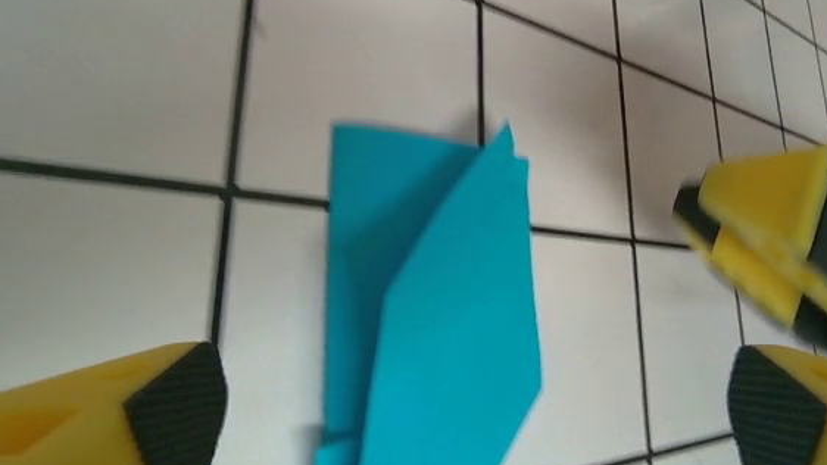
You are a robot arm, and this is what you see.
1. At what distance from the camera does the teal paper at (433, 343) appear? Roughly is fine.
Approx. 20 cm.
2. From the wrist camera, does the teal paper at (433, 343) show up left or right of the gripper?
Left.
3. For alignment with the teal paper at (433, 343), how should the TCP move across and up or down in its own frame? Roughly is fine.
Left: 1 cm, then down: 8 cm.
